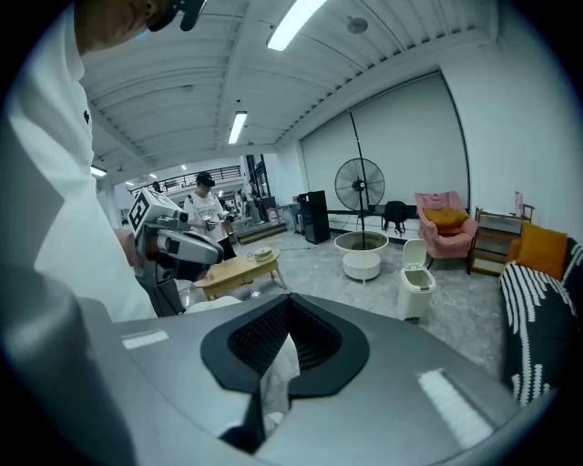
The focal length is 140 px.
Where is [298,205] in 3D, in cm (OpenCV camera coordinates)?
(13.9, -57.6, 338.2)

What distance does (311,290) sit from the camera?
4.841 feet

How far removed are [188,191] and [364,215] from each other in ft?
21.538

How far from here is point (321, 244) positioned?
2.715 meters

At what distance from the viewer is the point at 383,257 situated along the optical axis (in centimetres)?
177.0

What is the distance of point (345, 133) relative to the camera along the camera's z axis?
2380 mm

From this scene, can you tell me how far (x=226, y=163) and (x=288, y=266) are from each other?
5.795m

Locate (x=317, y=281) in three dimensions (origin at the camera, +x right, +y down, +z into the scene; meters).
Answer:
(0.303, 0.654, 1.621)

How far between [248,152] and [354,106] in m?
3.020

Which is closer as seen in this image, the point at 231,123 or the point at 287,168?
the point at 231,123

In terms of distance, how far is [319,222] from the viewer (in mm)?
2701

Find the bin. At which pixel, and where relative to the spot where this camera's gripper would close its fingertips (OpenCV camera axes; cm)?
[416, 289], offset (79.7, 33.9, 55.7)

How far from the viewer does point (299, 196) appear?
9.186 feet

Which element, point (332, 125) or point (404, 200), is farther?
point (332, 125)

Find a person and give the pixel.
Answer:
(205, 208)

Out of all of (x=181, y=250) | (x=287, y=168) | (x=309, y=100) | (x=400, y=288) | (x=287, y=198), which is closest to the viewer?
(x=181, y=250)

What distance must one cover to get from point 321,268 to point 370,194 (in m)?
1.307

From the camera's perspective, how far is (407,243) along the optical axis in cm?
84.3

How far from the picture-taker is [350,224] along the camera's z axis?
278.5 centimetres
